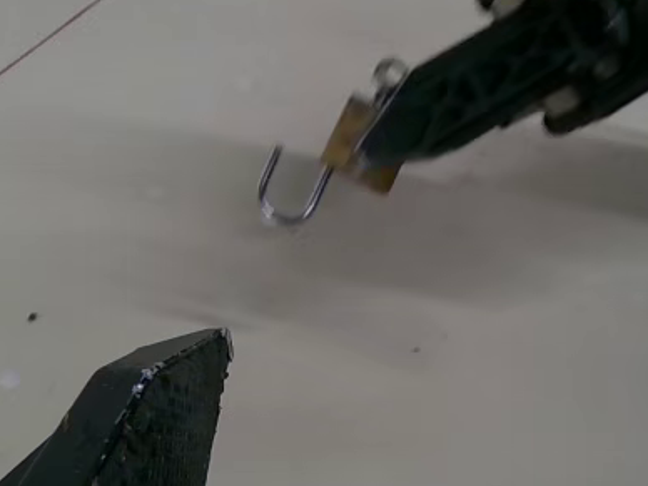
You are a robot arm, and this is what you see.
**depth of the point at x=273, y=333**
I'd estimate 7.8 inches.

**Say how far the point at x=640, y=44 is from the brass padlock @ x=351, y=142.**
Close to 3.5 inches.

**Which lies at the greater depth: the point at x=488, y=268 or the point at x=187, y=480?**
The point at x=488, y=268 is further away.

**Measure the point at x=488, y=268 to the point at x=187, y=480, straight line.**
Best guess: 6.4 inches.

